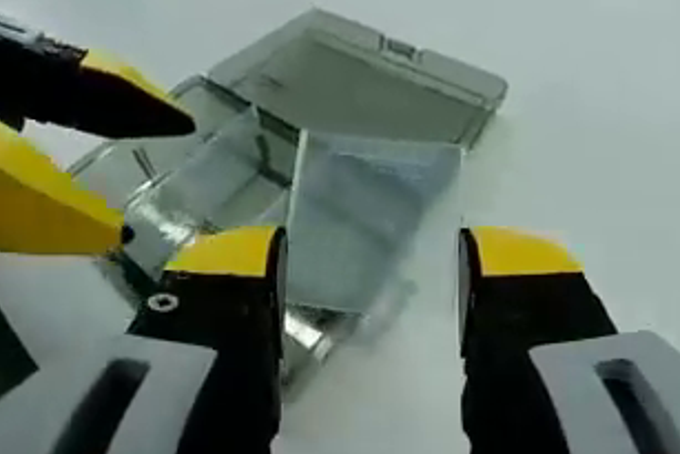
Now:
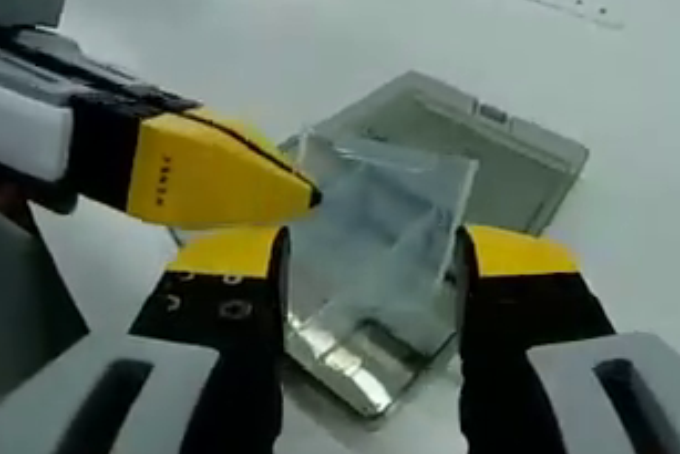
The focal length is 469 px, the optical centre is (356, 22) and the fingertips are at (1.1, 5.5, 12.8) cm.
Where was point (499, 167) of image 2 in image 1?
[408, 103]
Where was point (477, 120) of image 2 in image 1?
[383, 56]
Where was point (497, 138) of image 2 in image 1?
[405, 73]
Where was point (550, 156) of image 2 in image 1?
[464, 90]
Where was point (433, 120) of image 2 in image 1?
[334, 58]
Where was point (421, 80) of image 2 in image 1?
[323, 18]
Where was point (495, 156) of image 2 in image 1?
[403, 92]
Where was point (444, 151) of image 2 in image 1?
[346, 91]
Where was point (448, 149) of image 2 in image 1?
[351, 88]
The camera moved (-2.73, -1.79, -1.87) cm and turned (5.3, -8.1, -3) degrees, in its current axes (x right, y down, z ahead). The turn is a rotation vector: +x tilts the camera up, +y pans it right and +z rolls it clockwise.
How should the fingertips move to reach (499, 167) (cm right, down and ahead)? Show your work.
Match in image 1: (408, 103)
Lens distortion: too large to triangulate
Estimated depth ≈ 30.7 cm
Right of the camera ≈ 10.0 cm
Down from the camera ≈ 10.1 cm
Offset = (right, down, depth) - fingertips = (10.0, 10.1, 30.7) - (1.1, 5.5, 12.8) = (8.9, 4.6, 17.9) cm
Between the fingers? no
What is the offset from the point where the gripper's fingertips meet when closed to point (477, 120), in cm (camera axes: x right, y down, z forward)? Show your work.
Match in image 1: (383, 56)
Lens distortion: too large to triangulate
Estimated depth ≈ 34.7 cm
Right of the camera ≈ 9.3 cm
Down from the camera ≈ 7.5 cm
Offset = (right, down, depth) - fingertips = (9.3, 7.5, 34.7) - (1.1, 5.5, 12.8) = (8.2, 2.0, 21.9) cm
Between the fingers? no
